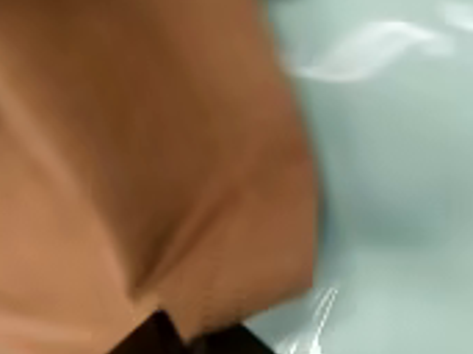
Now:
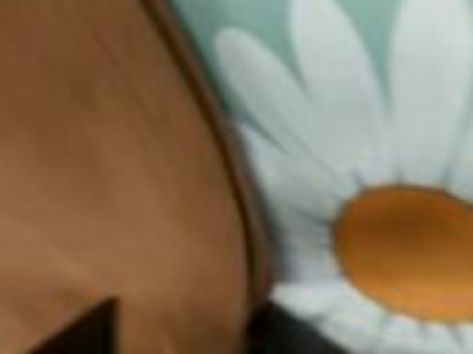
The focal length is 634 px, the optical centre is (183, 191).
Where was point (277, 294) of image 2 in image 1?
moved
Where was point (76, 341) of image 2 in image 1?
on the gripper
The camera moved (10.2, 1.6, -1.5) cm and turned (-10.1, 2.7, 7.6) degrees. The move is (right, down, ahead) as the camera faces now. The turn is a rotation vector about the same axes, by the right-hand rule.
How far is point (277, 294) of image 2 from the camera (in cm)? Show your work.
In image 1: it moved, so can't triangulate
Depth by eye ≈ 16.2 cm
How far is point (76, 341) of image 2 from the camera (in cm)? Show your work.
In image 1: it moves with the camera, so can't triangulate
Depth by eye ≈ 15.5 cm
